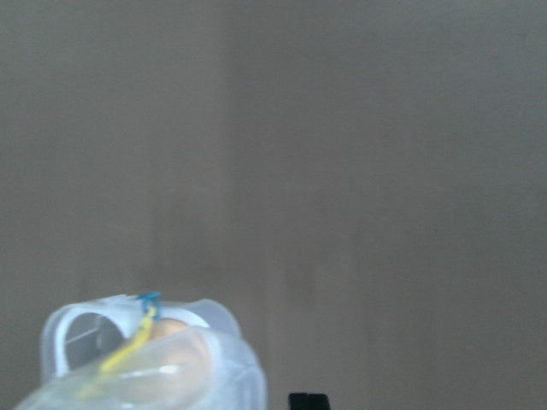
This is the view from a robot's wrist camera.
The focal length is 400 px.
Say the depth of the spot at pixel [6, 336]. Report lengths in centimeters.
28 centimeters

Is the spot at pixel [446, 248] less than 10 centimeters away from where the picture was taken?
no

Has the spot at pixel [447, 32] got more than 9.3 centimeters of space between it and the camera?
yes

